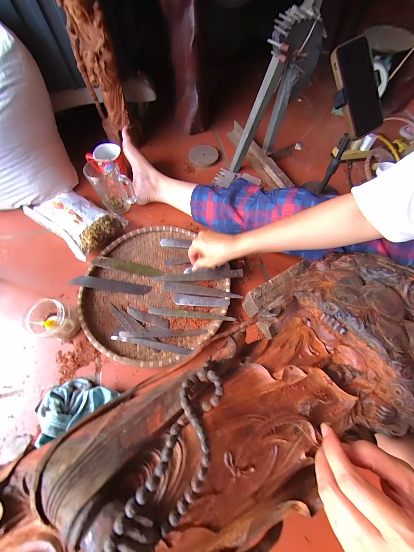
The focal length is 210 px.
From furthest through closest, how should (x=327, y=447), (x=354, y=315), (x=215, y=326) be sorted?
(x=215, y=326) → (x=354, y=315) → (x=327, y=447)

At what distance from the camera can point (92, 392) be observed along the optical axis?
0.389 meters

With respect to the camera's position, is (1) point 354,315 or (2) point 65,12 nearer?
(1) point 354,315

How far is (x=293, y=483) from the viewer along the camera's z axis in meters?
0.224

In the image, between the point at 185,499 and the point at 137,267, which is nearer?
the point at 185,499

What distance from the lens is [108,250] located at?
53.9 centimetres

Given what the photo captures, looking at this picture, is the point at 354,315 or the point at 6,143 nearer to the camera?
the point at 354,315

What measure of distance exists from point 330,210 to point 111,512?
0.414 metres

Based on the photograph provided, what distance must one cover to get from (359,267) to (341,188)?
0.452m

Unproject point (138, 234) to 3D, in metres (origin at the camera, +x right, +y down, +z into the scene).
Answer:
(-0.184, -0.113, 0.570)

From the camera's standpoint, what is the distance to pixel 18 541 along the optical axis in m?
0.165

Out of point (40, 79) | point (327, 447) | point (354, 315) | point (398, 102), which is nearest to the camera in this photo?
point (327, 447)

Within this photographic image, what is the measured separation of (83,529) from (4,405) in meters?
0.420

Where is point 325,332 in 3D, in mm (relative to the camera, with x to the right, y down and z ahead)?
(150, 71, 269)

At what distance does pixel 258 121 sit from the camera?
0.556m

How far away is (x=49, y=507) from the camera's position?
15.9 centimetres

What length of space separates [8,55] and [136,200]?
41.6 centimetres

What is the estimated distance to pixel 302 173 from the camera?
2.196 feet

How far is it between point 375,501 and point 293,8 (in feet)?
2.287

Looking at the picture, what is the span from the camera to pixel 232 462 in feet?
0.642

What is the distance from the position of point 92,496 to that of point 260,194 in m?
0.501

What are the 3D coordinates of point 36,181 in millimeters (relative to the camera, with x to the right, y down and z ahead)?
(-471, -260, 583)

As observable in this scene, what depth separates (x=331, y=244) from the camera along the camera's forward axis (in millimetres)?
350
